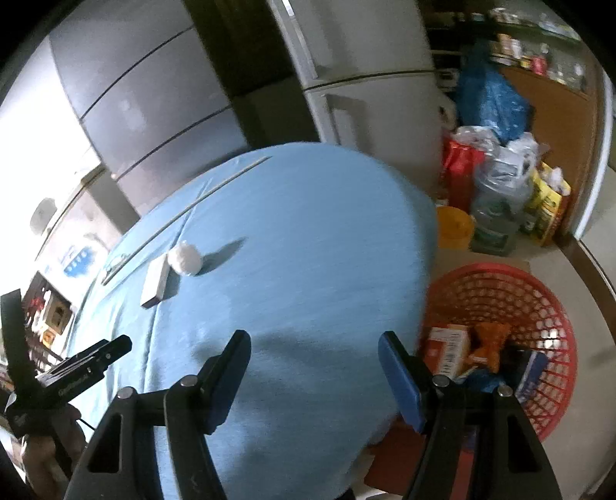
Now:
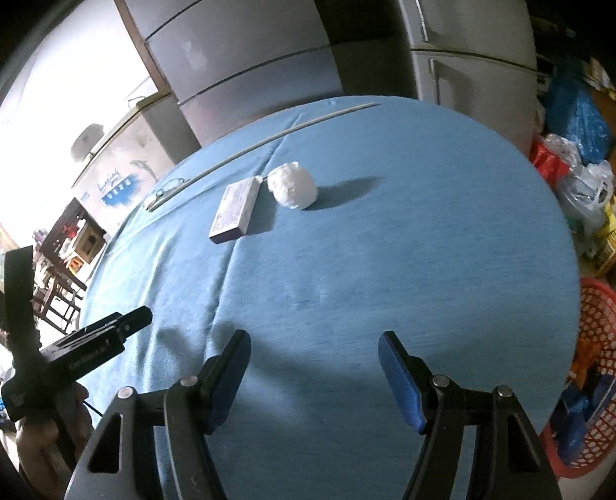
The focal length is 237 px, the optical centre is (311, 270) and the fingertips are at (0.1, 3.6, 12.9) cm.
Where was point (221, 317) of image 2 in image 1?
[151, 359]
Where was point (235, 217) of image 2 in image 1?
[154, 288]
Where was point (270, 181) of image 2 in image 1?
[169, 258]
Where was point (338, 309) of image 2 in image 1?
[210, 342]
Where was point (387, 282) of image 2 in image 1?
[237, 319]
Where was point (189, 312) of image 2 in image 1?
[134, 359]
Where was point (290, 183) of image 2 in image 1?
[181, 259]
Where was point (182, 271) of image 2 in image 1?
[128, 331]
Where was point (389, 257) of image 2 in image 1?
[241, 301]
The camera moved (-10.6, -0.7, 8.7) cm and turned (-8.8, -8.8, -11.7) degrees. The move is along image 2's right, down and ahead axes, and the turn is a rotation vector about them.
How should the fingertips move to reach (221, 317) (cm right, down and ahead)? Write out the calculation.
Same point in image 1: (151, 359)
Lens distortion: too large to triangulate
Depth by eye ≈ 20.3 cm
Right of the camera ≈ -8.2 cm
Down from the camera ≈ 4.3 cm
From the fingertips = (right, down, depth) - fingertips = (-8.2, 4.3, 20.3) - (0.1, 3.6, 12.9) = (-8.3, 0.7, 7.4) cm
Is that point where the fingertips would close? no
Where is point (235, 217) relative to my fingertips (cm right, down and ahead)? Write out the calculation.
Same point in image 1: (154, 288)
Lens distortion: too large to triangulate
Depth by eye ≈ 26.1 cm
Right of the camera ≈ -8.9 cm
Down from the camera ≈ -6.2 cm
From the fingertips = (right, down, depth) - fingertips = (-8.9, -6.2, 26.1) - (0.1, 3.6, 12.9) = (-9.0, -9.8, 13.2) cm
Is that point where the fingertips would close? no
